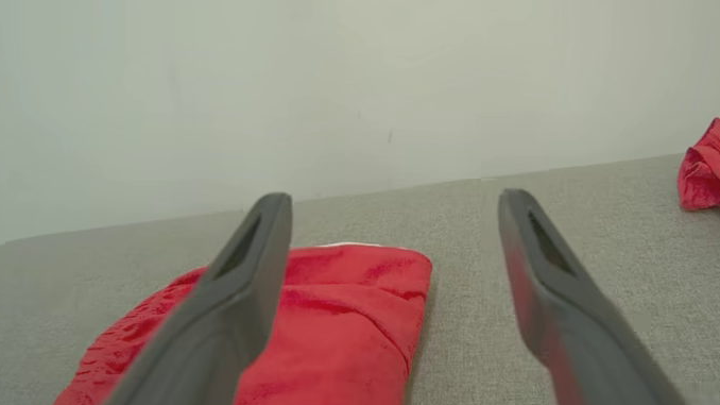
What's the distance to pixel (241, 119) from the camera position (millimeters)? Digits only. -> 721
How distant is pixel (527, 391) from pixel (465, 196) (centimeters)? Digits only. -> 22.9
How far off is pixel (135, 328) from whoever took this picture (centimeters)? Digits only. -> 28.6
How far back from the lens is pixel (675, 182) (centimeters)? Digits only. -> 38.9
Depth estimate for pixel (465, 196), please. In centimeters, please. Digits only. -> 45.6
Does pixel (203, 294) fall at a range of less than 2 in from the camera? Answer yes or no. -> no
